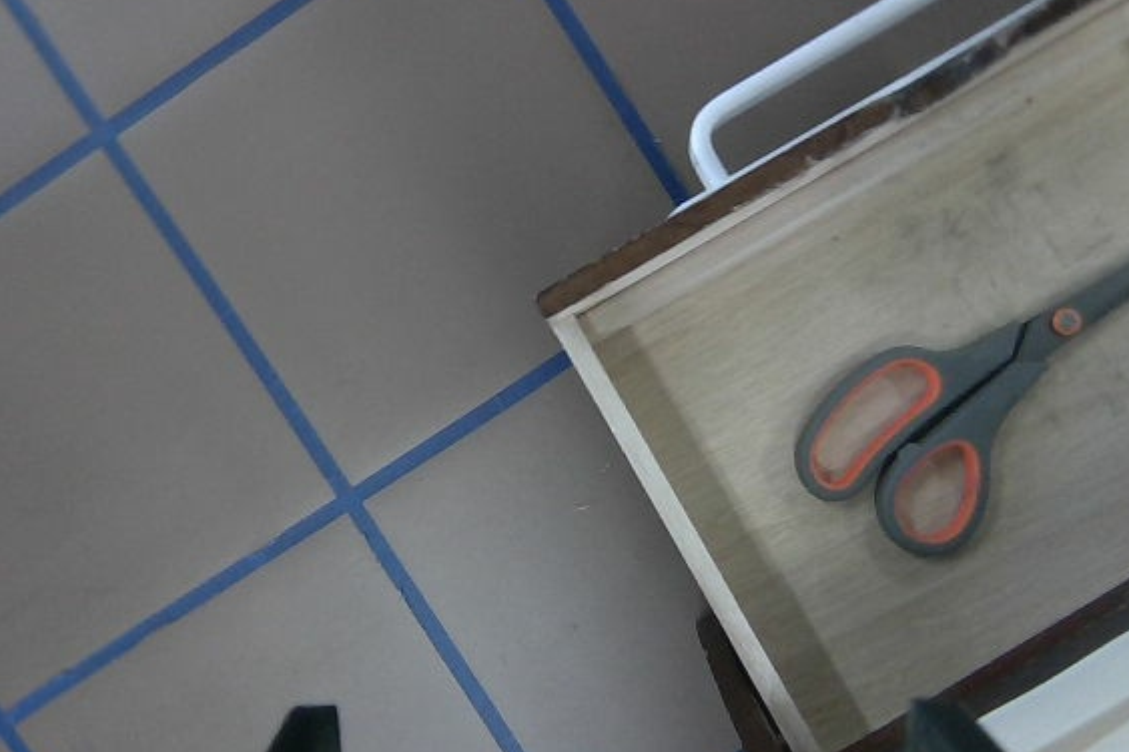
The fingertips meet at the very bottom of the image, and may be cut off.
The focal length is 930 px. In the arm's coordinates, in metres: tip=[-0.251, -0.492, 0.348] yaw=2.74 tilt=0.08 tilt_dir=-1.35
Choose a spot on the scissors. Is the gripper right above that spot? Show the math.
Scissors: at (913, 418)
Spot straight below the gripper: (598, 465)
Gap right in the image ≈ 0.129 m
Gap up in the image ≈ 0.035 m
Image right, in the arm's axes = (cos(yaw), sin(yaw)) = (cos(2.74), sin(2.74)) = (-0.920, 0.391)
Image up, in the arm's axes = (-sin(yaw), cos(yaw)) = (-0.391, -0.920)
Move = gap right * image right + gap up * image up = 0.129 * (-0.920, 0.391) + 0.035 * (-0.391, -0.920) = (-0.132, 0.018) m
Target = tip + move = (-0.251, -0.492) + (-0.132, 0.018) = (-0.383, -0.474) m
Distance to move = sqrt((-0.132)^2 + 0.018^2) = 0.133 m
Lined up (within 0.02 m)? 0.133 >= 0.02, so no
